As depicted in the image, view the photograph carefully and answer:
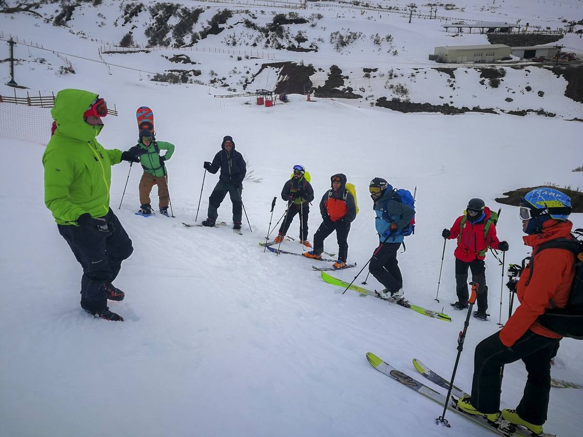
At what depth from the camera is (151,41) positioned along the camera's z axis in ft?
140

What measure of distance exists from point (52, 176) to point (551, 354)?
14.7 feet

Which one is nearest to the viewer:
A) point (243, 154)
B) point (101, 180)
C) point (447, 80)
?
point (101, 180)

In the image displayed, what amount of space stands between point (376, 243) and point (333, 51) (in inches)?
1383

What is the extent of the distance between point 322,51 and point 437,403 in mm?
40916

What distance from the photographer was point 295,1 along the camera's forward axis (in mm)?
54188

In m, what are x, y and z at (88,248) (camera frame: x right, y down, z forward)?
(-1.89, 0.28, 3.29)

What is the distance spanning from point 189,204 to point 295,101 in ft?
60.0

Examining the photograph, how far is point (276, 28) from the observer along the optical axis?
1647 inches

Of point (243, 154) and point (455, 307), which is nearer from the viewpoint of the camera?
point (455, 307)

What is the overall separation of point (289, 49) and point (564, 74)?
85.6 feet

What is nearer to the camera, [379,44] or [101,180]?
[101,180]

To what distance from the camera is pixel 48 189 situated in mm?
2988

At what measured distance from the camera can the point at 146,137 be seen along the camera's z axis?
24.1ft

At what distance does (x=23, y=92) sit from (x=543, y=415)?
25.5 m

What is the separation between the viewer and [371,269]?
5875mm

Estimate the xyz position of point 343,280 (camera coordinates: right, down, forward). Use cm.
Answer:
(98, 117, 661)

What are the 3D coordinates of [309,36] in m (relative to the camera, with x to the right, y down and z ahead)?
(2.05, -21.02, 40.84)

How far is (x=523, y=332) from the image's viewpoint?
287cm

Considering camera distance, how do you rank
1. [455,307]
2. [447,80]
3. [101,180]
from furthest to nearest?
[447,80]
[455,307]
[101,180]

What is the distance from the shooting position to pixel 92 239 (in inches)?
129

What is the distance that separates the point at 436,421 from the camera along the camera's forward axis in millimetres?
3154

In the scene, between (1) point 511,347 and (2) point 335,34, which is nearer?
(1) point 511,347
